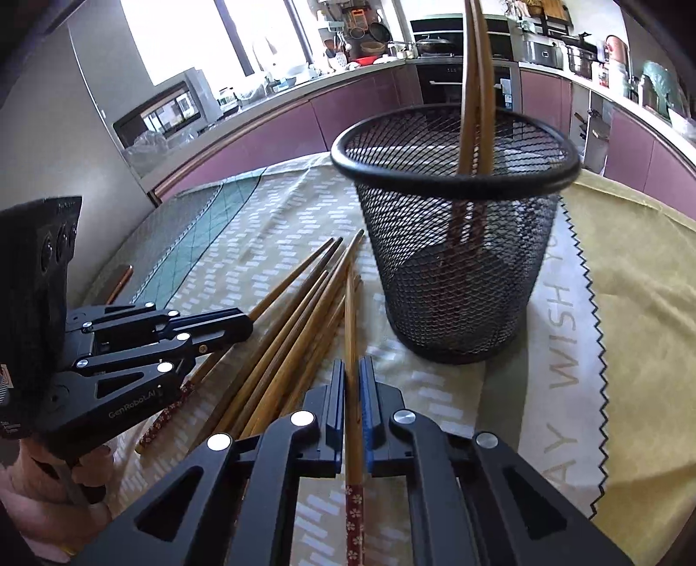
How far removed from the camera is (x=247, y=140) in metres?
0.678

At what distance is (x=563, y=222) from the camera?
0.502 feet

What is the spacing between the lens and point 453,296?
92mm

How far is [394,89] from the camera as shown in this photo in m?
1.463

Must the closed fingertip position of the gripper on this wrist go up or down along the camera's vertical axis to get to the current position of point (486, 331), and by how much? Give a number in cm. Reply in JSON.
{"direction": "up", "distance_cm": 2.3}

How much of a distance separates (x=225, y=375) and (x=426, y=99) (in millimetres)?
2346

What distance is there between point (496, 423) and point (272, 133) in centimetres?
96.7

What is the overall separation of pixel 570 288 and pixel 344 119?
1.302 metres

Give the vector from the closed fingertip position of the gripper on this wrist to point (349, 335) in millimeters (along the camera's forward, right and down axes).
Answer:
(11, -1, -19)

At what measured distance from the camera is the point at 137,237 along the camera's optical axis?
1.189 feet

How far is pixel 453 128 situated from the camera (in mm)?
100

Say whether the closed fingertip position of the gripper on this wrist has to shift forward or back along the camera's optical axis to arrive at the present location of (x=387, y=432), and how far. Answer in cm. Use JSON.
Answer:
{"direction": "back", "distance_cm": 5.3}

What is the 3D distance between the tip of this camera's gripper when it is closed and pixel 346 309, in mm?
39

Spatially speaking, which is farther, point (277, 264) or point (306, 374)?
point (277, 264)

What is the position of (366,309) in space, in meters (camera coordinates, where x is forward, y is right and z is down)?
(0.157, 0.010, 0.005)

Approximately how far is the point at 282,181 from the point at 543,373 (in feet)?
1.033

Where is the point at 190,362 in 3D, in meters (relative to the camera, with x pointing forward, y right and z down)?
(0.120, -0.084, 0.032)

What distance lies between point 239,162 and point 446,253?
2.681ft

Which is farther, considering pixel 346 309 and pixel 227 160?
pixel 227 160

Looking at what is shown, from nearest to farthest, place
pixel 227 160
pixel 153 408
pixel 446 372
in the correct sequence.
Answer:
pixel 153 408, pixel 446 372, pixel 227 160

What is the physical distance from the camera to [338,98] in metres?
0.992

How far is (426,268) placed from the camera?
85mm

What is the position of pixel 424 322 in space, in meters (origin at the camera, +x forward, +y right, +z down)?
(0.112, 0.032, 0.009)

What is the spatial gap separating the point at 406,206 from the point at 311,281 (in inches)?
4.70

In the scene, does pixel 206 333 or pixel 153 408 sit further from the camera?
pixel 206 333

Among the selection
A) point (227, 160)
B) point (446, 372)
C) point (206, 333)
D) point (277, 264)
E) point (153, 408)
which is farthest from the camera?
point (227, 160)

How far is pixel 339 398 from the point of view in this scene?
92 mm
